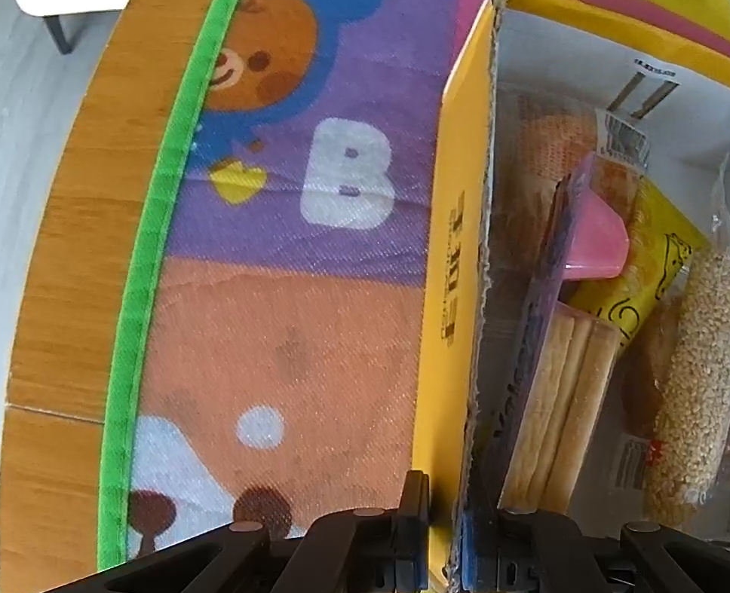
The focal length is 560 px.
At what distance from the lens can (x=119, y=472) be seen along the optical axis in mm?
185

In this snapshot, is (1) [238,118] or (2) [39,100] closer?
(1) [238,118]

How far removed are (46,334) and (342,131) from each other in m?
0.144

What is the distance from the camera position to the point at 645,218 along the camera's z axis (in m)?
0.176

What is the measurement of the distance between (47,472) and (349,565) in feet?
0.517

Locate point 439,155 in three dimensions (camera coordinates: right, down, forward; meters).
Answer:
(0.027, -0.054, 0.210)

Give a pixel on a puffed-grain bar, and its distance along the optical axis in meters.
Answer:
(700, 381), 0.155 meters

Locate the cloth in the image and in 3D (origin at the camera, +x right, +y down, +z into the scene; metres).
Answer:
(301,246), at (-0.024, -0.019, 0.212)

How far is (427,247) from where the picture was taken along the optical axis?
0.713 feet

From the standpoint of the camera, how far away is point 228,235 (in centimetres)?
21.1

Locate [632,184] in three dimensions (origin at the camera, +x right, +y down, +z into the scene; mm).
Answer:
(92, -41, 179)

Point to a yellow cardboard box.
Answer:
[459,246]

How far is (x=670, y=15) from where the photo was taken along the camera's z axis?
27.0 centimetres

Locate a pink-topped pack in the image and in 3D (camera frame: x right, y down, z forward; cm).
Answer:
(595, 238), at (6.8, -1.8, 15.8)

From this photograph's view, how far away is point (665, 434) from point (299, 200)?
157 millimetres

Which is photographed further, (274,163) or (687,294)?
(274,163)

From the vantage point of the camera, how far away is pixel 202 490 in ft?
0.615

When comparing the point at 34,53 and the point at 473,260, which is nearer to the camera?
the point at 473,260

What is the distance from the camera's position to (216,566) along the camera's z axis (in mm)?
76

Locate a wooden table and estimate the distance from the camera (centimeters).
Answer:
(75,230), 20.7 centimeters

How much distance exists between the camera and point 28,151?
740mm

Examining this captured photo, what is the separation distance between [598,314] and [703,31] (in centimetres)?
24.1
